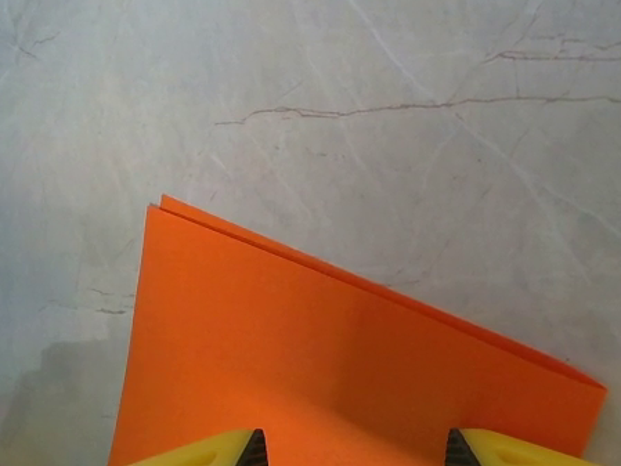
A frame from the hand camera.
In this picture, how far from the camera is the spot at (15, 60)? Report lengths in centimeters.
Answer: 14.1 cm.
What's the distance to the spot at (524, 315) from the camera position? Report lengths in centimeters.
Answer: 8.3 cm.
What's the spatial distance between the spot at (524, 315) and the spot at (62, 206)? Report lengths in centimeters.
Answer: 11.0 cm.
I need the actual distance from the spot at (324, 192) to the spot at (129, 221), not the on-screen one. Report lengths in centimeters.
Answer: 5.1 cm.
